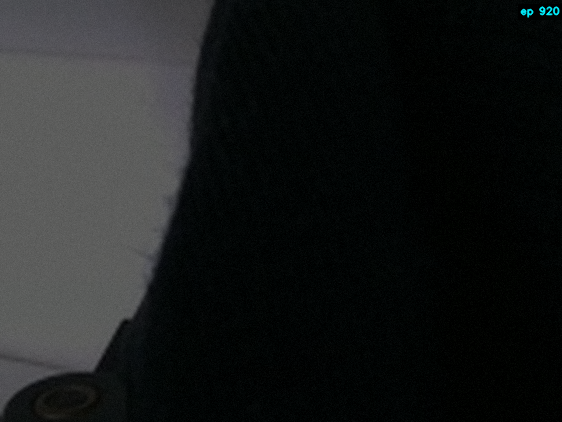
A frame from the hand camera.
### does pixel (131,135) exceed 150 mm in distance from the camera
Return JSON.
{"value": true}

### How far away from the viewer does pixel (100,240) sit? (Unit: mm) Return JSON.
{"value_mm": 234}

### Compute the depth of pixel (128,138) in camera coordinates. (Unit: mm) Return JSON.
{"value_mm": 234}

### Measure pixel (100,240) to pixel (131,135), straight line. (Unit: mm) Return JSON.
{"value_mm": 33}

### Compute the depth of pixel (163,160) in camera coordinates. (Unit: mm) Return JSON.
{"value_mm": 231}

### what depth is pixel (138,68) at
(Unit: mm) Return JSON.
{"value_mm": 235}

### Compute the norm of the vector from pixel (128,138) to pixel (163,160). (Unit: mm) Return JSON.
{"value_mm": 13}

